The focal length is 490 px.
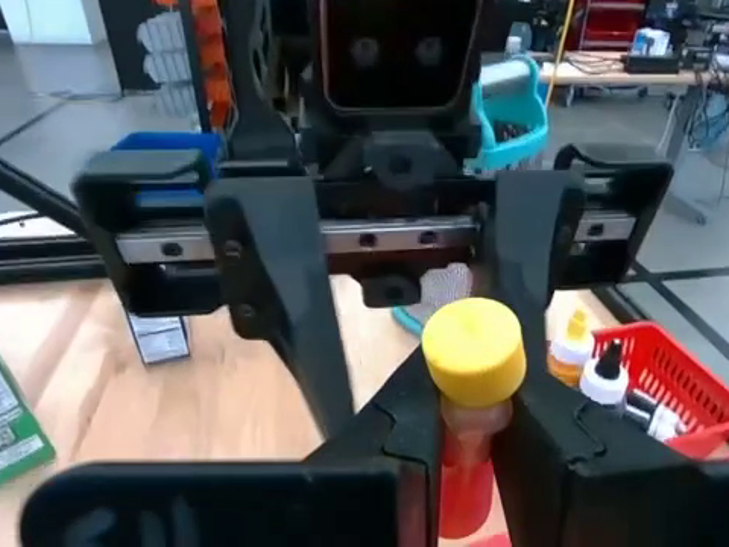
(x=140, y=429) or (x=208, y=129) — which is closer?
(x=140, y=429)

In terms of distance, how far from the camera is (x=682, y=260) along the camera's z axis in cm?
221.9

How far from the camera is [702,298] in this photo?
1.97 meters

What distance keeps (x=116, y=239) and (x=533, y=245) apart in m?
0.12

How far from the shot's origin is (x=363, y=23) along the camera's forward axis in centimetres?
13.9

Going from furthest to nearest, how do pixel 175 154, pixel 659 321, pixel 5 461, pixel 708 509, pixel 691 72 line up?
pixel 691 72 > pixel 659 321 > pixel 5 461 > pixel 175 154 > pixel 708 509

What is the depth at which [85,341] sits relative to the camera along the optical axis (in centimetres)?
48.3

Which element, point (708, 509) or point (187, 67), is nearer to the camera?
point (708, 509)

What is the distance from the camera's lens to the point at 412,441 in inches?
2.46

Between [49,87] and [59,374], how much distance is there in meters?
4.54

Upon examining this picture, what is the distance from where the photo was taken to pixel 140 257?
0.532 ft

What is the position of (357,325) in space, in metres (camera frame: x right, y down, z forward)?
(-0.005, 0.052, 0.494)

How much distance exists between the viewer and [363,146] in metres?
0.16

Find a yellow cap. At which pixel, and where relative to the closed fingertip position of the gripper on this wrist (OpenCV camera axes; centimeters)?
[471, 379], offset (-0.4, -0.3, -3.2)

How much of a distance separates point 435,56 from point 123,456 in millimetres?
358

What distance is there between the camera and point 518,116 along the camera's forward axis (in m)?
0.42

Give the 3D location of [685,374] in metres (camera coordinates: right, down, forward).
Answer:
(0.254, 0.080, 0.365)

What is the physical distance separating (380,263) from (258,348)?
318 mm
